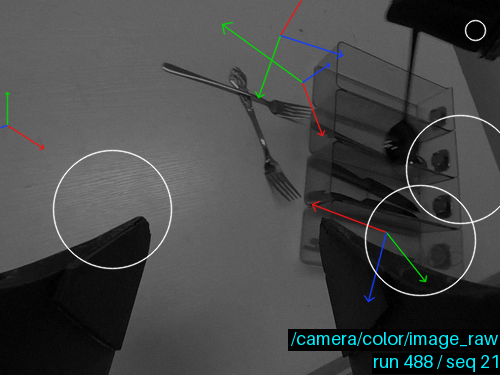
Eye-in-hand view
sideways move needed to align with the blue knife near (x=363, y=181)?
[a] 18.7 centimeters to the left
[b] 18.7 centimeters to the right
[b] 18.7 centimeters to the right
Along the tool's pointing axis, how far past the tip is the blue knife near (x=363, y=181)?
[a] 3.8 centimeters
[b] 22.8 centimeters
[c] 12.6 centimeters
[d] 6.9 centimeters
[b] 22.8 centimeters
